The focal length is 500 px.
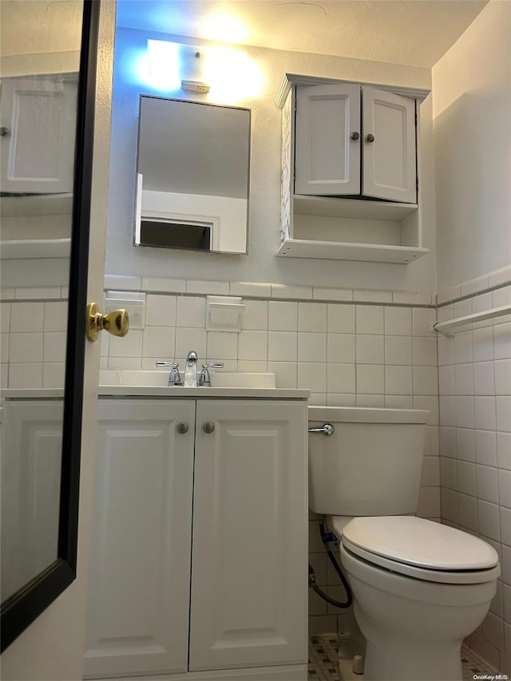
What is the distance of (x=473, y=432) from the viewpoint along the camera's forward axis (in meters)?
1.78

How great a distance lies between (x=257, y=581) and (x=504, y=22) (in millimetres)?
1979

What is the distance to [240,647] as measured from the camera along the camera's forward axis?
1343 millimetres

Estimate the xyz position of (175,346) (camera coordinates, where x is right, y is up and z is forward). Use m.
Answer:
(-0.30, -0.02, 1.85)

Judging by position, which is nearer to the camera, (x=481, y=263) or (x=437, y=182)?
(x=481, y=263)

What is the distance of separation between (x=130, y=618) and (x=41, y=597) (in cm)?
90

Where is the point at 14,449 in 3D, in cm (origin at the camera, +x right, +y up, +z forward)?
(-24, -11, 49)

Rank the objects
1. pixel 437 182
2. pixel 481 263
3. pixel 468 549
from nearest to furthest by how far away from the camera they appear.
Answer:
1. pixel 468 549
2. pixel 481 263
3. pixel 437 182

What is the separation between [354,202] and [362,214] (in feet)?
0.45

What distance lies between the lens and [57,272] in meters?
0.60

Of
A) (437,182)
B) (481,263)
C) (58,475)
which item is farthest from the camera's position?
(437,182)

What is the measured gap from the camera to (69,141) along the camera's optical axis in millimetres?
630

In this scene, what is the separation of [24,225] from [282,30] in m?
1.83

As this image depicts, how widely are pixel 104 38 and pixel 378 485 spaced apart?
1.44 m

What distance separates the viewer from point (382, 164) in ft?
6.23

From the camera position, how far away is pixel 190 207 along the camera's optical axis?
1917mm

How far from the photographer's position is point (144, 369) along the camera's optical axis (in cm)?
182

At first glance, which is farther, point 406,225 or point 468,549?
point 406,225

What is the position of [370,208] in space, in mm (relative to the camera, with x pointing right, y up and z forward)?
(456, 521, 1960)

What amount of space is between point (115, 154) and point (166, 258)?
17.8 inches

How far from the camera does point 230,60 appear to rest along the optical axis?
1.96 m

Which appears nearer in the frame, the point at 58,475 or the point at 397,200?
the point at 58,475

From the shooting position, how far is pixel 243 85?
2020mm
